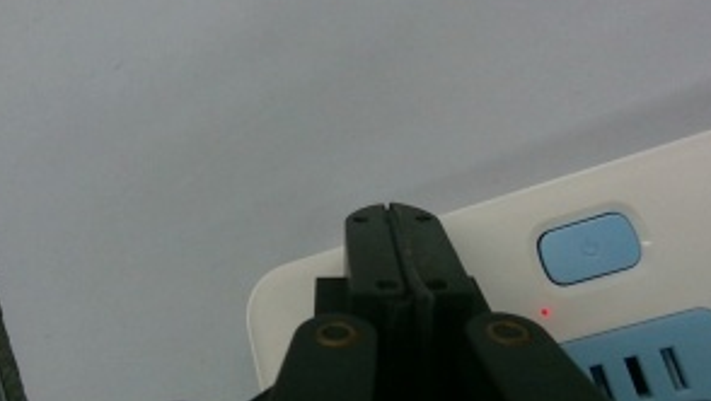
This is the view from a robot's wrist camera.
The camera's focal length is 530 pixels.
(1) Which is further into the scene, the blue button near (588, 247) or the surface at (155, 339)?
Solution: The surface at (155, 339), it's more distant.
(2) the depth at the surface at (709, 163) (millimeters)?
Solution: 101 millimeters from the camera.
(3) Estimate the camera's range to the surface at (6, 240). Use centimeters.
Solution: I'd say 17.6 centimeters.
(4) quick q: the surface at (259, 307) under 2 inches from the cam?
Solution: No.
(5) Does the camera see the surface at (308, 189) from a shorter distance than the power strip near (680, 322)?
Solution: No.
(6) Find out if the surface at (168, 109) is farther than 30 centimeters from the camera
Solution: No.
